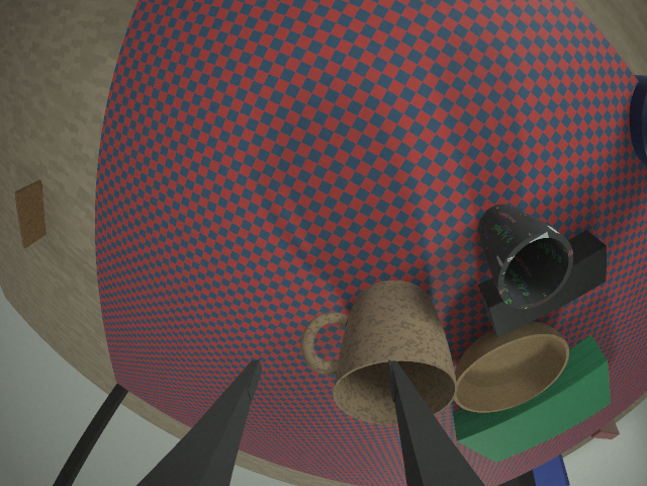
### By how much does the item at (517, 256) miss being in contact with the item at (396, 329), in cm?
5.2 cm

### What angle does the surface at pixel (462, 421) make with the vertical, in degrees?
0°

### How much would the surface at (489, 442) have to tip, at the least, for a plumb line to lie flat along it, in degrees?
90°

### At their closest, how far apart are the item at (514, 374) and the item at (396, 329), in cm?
4.0 cm

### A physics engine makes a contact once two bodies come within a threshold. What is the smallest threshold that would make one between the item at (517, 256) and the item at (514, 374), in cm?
7.1 cm

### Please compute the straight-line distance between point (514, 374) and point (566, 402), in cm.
9.8 cm

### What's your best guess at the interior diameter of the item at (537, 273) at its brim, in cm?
4.9 cm

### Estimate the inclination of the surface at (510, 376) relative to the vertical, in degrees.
89°

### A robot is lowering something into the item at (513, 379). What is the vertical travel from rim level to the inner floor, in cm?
3.0 cm

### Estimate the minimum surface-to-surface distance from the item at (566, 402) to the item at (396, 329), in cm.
17.0 cm

